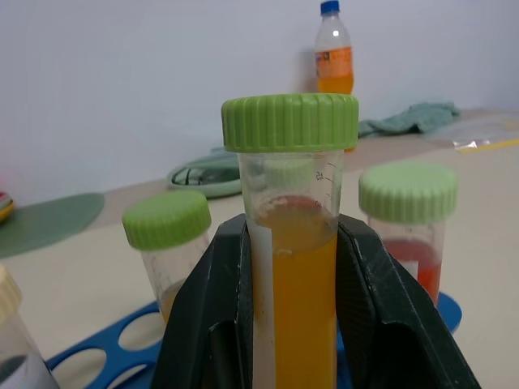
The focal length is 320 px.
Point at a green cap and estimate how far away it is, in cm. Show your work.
Location: (296, 121)
Opposite edges: (222, 124), (358, 121)
Size in pixels = √((358 − 222)² + (124 − 121)²) = 136 px
Physical size ≈ 3.2 cm
Depth = focal length × physical size ÷ size in pixels = 320 × 3.2 ÷ 136 = 7.5 cm
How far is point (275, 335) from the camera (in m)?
0.085
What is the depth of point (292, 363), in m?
0.086
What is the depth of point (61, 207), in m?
0.554
